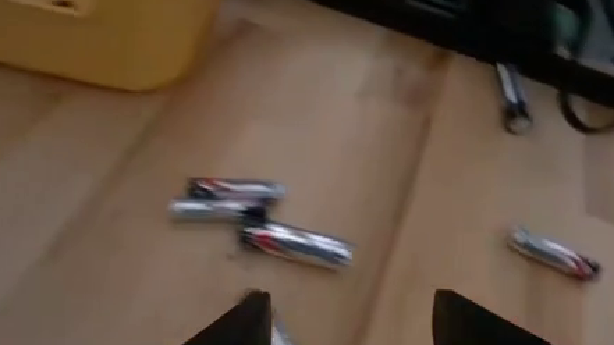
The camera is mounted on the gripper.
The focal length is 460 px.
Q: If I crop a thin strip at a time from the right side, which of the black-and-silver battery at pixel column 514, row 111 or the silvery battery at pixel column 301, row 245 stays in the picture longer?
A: The silvery battery
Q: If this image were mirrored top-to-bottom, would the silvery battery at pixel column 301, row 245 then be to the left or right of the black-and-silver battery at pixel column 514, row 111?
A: Left
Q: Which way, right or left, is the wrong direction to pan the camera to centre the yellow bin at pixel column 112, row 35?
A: Right
